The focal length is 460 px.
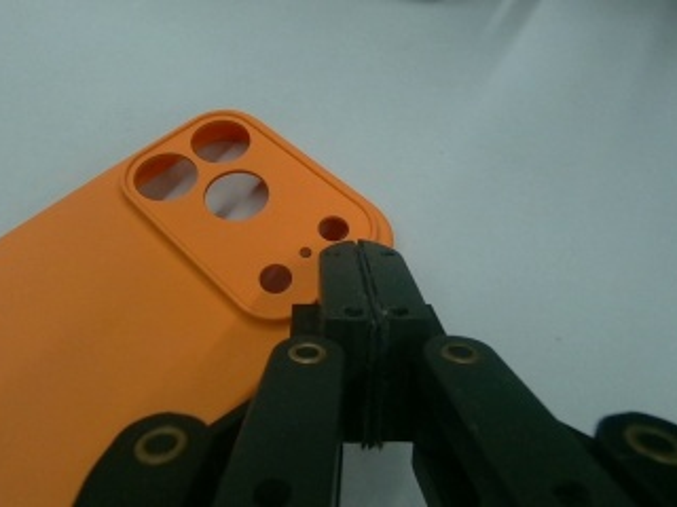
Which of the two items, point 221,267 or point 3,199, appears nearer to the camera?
point 221,267

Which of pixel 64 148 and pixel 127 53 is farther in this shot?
pixel 127 53

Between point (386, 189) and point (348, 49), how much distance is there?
0.069 metres

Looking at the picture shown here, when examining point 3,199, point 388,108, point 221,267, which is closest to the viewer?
point 221,267

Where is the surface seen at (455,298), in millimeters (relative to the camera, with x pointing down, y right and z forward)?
(12, 32, 127)

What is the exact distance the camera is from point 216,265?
101mm

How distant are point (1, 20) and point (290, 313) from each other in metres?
0.181

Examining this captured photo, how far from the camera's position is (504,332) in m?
0.123

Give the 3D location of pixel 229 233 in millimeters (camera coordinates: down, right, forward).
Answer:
(-5, -26, 107)

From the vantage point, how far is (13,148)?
141 mm

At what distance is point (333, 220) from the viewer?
0.380 feet

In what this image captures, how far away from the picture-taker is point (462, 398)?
0.063 meters

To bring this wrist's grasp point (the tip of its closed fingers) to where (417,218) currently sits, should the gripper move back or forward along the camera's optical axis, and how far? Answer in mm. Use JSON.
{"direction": "forward", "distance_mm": 26}

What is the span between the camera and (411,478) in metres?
0.104

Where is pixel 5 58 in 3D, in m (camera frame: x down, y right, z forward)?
(-0.073, -0.124, 0.162)

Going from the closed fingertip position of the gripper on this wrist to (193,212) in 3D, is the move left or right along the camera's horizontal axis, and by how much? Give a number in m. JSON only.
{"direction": "left", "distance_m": 0.037}

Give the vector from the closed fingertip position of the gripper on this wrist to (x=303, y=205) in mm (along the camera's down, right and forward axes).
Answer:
(-19, -11, 1)

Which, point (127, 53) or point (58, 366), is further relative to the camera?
point (127, 53)

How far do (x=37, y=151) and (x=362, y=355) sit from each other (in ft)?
0.426

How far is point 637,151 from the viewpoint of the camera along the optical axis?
0.162 m

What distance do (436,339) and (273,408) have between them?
0.030 meters

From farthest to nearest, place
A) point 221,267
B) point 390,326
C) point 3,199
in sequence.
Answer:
point 3,199 → point 221,267 → point 390,326

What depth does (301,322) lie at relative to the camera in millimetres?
87

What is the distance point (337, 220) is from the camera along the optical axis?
0.116m

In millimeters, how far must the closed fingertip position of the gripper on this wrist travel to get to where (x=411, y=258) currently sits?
27

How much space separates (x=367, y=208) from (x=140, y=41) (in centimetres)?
12.3
